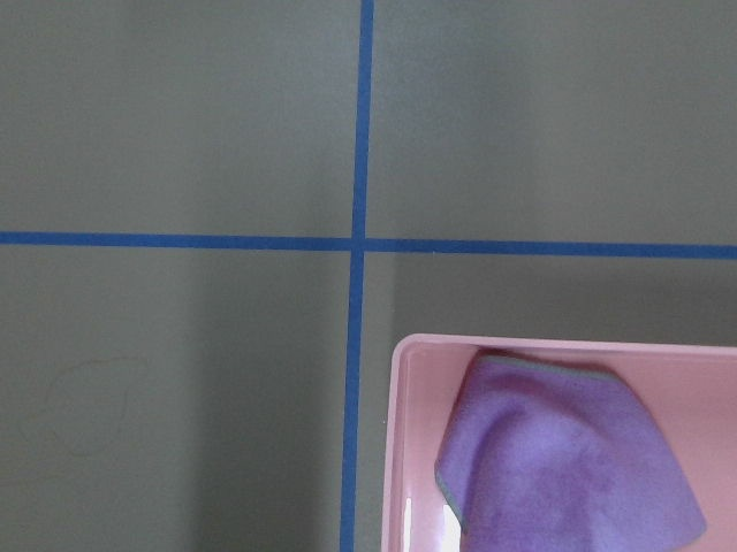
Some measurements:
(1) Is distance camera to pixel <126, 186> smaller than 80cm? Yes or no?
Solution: Yes
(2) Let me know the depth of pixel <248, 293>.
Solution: 39.4cm
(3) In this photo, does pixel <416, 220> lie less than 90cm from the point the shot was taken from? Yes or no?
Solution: Yes
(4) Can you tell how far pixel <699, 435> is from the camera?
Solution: 36.7cm
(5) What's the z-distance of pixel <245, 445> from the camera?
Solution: 38.0cm
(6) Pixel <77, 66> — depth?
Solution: 41.9cm
